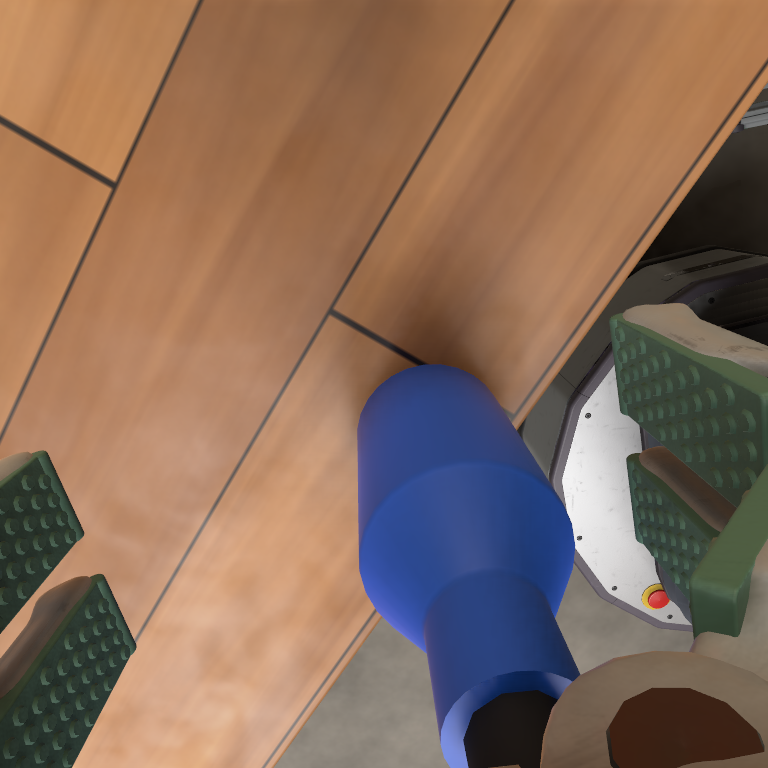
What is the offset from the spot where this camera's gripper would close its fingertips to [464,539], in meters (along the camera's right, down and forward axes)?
(0.024, 0.011, 0.007)

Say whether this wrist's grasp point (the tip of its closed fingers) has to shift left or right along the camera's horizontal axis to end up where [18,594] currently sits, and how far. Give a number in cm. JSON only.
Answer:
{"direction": "left", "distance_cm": 5.7}

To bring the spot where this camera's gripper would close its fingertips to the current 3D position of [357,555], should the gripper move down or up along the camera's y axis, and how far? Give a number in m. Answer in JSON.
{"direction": "down", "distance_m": 0.047}

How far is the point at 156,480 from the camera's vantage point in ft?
0.764

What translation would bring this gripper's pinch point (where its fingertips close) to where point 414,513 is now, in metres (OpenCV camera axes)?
(0.014, 0.007, 0.016)

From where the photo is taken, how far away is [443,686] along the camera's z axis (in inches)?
4.34

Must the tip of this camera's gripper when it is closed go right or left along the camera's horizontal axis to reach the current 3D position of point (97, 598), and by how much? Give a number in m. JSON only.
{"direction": "left", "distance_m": 0.053}

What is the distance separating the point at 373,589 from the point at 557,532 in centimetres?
4.7

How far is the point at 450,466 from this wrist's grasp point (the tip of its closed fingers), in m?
0.030

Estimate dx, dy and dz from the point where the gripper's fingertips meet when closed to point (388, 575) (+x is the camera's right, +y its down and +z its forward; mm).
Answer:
(7, 22, 16)

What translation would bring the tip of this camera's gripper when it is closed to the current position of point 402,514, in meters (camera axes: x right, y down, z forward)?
(0.011, 0.008, 0.017)

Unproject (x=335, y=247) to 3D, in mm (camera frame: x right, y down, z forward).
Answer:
(-17, -47, 208)

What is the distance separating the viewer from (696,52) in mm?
194

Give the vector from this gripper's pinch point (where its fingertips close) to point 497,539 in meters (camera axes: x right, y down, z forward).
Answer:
(0.031, 0.011, 0.007)

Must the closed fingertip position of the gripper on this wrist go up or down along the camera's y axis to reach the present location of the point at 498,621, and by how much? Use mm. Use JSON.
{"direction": "down", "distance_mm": 22}

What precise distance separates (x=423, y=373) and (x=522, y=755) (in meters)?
0.135

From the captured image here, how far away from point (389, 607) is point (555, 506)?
4.7 centimetres

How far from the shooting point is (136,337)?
0.215 metres

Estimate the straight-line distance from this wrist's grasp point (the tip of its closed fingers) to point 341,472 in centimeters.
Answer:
11.0

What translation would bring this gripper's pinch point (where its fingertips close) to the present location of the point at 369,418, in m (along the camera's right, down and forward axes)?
(0.002, -0.011, 0.081)
